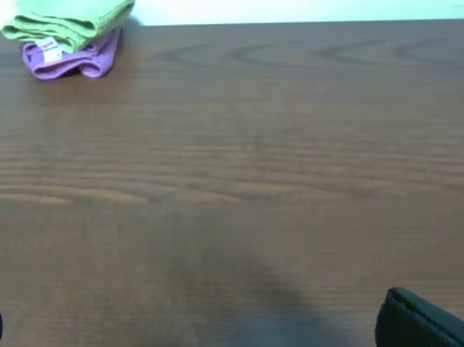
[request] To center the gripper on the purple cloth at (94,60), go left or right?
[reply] Left
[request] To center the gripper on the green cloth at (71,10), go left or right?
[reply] Left
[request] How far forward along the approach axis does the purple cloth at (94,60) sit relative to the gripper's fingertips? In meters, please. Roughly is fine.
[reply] ~0.40 m
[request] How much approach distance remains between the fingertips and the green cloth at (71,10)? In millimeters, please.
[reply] ~428 mm
